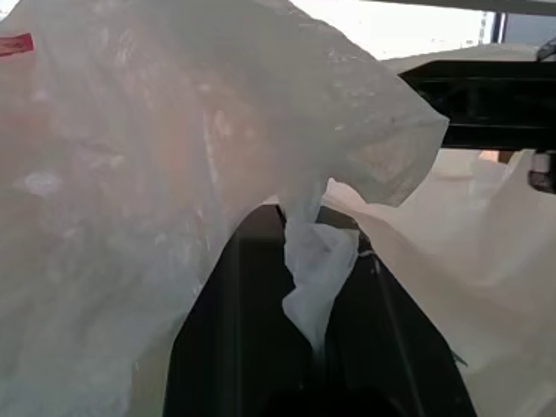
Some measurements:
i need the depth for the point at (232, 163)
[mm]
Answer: 104 millimeters from the camera.
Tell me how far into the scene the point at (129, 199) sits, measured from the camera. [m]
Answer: The camera is 0.11 meters from the point at (129, 199).
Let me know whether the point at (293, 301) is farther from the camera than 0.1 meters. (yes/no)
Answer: no
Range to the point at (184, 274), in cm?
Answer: Around 10 centimeters.
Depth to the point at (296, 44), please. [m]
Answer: Looks like 0.10 meters.
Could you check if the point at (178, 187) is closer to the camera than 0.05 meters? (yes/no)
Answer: no
